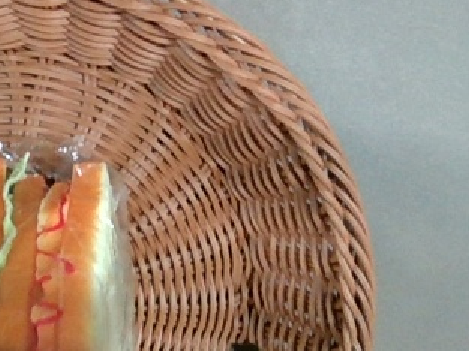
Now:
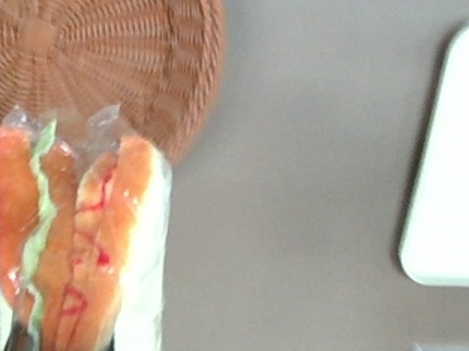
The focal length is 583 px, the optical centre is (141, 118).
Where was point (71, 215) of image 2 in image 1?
moved
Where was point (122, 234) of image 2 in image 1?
moved
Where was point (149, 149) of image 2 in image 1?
moved
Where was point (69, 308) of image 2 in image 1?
moved
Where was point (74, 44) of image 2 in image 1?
hidden
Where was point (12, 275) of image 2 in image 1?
moved
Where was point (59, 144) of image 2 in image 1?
moved
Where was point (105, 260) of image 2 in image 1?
moved
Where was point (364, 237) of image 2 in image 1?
out of view
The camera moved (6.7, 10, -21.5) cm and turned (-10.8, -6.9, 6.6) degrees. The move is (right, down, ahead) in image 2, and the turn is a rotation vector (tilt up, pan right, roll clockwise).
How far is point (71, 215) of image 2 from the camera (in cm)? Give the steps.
Same point in image 1: it moved, so can't triangulate
Estimated depth ≈ 14.5 cm
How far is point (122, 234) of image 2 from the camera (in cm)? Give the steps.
Same point in image 1: it moved, so can't triangulate
Estimated depth ≈ 14.2 cm
